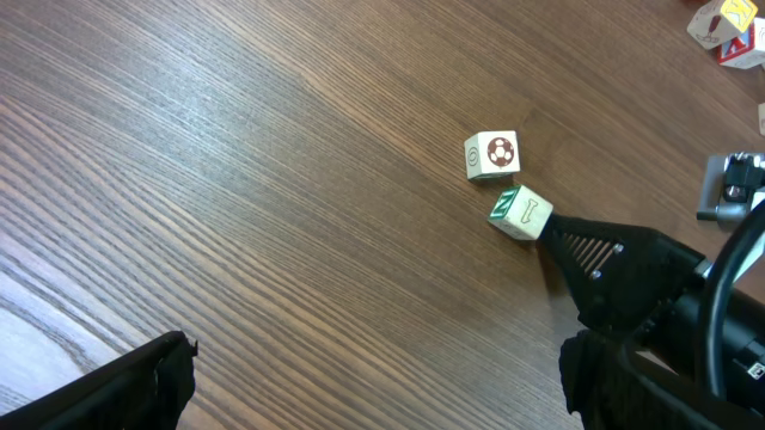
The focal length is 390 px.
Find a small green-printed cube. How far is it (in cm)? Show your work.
Location: (521, 210)
Opposite edges: (499, 200), (543, 226)
Size in pixels = sqrt((543 - 499)^2 + (226 - 200)^2) = 51 px
True size: about 3.7 cm
Distance = focal length * true size / size in pixels = 390 * 3.7 / 51 = 28.3 cm
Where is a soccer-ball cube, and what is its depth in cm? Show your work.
Location: (493, 157)
Opposite edges: (465, 156), (518, 152)
Size in pixels = sqrt((518 - 465)^2 + (156 - 152)^2) = 53 px
True size: about 3.8 cm
Distance = focal length * true size / size in pixels = 390 * 3.8 / 53 = 28.0 cm
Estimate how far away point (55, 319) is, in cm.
24.9
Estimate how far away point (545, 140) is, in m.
0.320
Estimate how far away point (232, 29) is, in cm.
28.0
